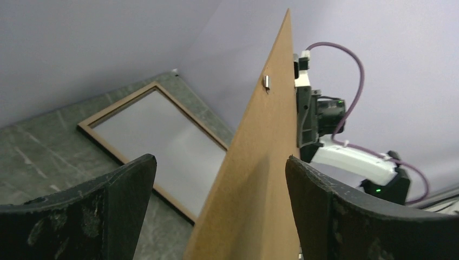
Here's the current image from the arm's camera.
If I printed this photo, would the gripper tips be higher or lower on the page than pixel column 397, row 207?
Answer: In the photo, the gripper tips appear higher than pixel column 397, row 207.
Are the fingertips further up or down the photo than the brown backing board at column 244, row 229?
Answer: In the photo, the fingertips appear further up.
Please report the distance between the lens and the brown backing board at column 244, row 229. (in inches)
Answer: It's roughly 4.3 inches from the lens.
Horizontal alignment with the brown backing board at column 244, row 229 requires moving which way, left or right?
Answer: Looks like right.
